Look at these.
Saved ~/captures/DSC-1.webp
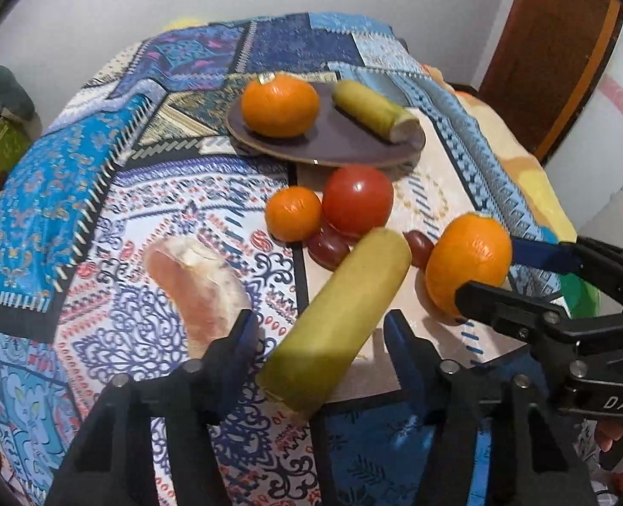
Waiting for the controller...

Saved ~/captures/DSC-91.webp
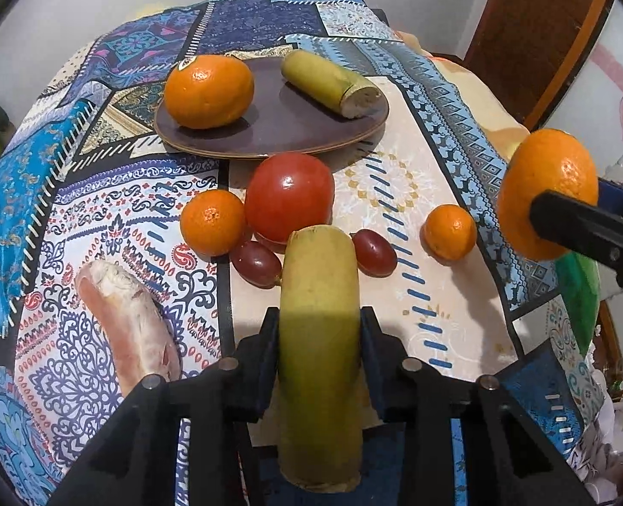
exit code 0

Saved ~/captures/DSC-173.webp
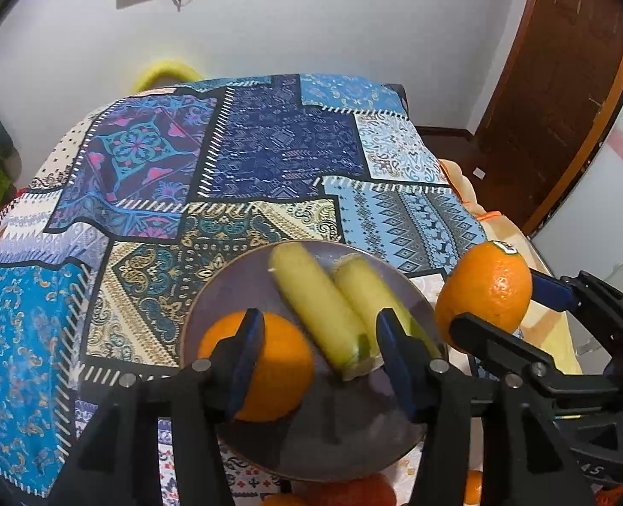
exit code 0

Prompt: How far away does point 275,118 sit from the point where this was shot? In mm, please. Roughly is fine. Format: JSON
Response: {"result_mm": 352}

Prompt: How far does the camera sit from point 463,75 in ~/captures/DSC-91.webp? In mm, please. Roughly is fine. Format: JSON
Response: {"result_mm": 258}

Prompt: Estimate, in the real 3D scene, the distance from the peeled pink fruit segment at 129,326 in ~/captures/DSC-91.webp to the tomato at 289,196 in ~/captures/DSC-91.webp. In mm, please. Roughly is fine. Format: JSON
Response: {"result_mm": 101}

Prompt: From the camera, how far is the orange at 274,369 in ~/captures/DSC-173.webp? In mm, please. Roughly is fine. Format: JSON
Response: {"result_mm": 122}

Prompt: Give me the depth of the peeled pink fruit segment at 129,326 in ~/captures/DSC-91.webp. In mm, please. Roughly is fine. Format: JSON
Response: {"result_mm": 101}

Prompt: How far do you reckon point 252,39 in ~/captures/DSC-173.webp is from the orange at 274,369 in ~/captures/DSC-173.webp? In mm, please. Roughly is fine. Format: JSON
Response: {"result_mm": 1187}

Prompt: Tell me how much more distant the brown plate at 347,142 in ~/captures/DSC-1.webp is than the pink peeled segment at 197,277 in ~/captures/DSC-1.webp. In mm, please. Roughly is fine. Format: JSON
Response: {"result_mm": 90}

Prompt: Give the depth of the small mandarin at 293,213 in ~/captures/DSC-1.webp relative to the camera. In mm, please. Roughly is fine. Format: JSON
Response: {"result_mm": 157}

